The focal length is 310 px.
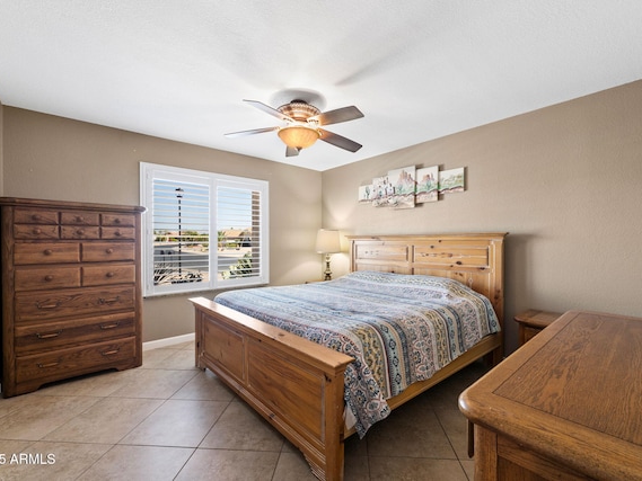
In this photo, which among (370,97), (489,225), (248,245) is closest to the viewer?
(370,97)

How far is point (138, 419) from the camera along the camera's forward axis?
7.26 ft

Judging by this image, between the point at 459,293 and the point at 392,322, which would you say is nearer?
the point at 392,322

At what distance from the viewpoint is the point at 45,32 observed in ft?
6.26

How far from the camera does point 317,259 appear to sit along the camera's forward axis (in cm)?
515

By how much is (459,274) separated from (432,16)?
7.80ft

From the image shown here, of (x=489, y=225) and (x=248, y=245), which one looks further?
(x=248, y=245)

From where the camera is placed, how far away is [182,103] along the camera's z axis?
2.78m

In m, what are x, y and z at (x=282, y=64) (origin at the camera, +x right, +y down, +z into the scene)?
(-0.26, -1.22, 2.13)

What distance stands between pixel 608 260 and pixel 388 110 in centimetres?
224

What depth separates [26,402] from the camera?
2.48 meters

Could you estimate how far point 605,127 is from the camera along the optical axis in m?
2.39

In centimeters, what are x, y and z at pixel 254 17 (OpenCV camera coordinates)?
(-36, -124, 171)

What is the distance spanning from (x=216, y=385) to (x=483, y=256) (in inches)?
110

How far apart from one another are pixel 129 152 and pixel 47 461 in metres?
2.86

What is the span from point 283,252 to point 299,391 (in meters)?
3.10

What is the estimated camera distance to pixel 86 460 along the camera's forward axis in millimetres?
1815

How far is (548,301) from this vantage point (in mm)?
2705

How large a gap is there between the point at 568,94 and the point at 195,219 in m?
4.03

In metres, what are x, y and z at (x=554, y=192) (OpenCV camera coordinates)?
(2.12, -0.44, 2.66)

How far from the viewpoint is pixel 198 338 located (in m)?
3.04

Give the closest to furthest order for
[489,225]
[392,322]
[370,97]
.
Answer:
[392,322] → [370,97] → [489,225]

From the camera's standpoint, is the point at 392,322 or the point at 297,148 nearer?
the point at 392,322
